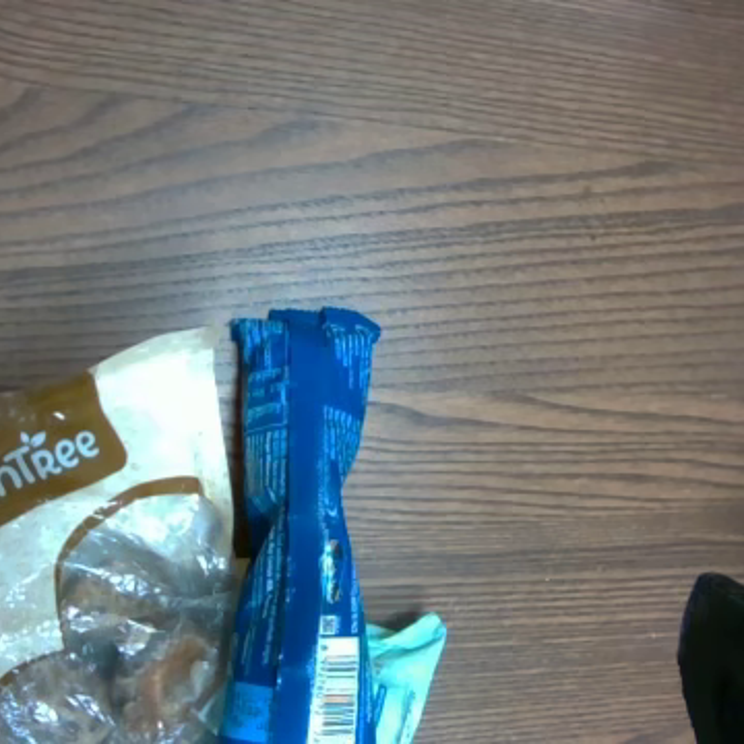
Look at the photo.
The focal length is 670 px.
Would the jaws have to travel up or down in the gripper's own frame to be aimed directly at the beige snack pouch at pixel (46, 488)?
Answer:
down
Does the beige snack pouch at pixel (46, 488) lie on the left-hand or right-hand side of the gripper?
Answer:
left
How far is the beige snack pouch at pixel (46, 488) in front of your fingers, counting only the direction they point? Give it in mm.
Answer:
116
